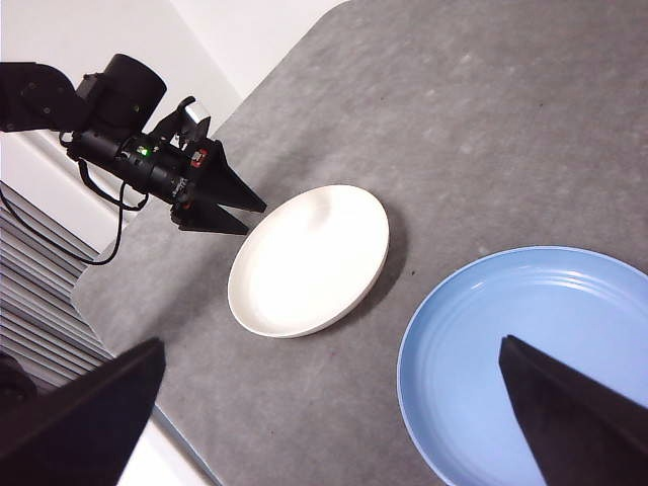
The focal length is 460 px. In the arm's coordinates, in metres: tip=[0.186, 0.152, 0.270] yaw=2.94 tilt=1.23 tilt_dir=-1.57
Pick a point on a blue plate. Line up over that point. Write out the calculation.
Blue plate: pixel (474, 354)
Going straight down, the gripper lands: below the image
Error right in the image ≈ -0.003 m
Error up in the image ≈ 0.128 m
Image right, in the arm's axes = (cos(yaw), sin(yaw)) = (cos(2.94), sin(2.94)) = (-0.980, 0.200)
Image up, in the arm's axes = (-sin(yaw), cos(yaw)) = (-0.200, -0.980)
Move = error right × image right + error up × image up = -0.003 × (-0.980, 0.200) + 0.128 × (-0.200, -0.980) = (-0.023, -0.126) m
Goal = tip + move = (0.186, 0.152) + (-0.023, -0.126) = (0.163, 0.026) m
Distance to move = √((-0.023)² + (-0.126)²) = 0.128 m
Lined up to begin with (within 0.02 m)? 0.128 ≥ 0.02, so no
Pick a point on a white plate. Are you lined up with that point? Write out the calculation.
White plate: pixel (309, 258)
Going straight down, the gripper lands: below the image
Error right in the image ≈ -0.151 m
Error up in the image ≈ 0.289 m
Image right, in the arm's axes = (cos(yaw), sin(yaw)) = (cos(2.94), sin(2.94)) = (-0.980, 0.200)
Image up, in the arm's axes = (-sin(yaw), cos(yaw)) = (-0.200, -0.980)
Move = error right × image right + error up × image up = -0.151 × (-0.980, 0.200) + 0.289 × (-0.200, -0.980) = (0.090, -0.313) m
Goal = tip + move = (0.186, 0.152) + (0.090, -0.313) = (0.276, -0.161) m
Distance to move = √(0.090² + (-0.313)²) = 0.326 m
Lined up (within 0.02 m)? 0.326 ≥ 0.02, so no
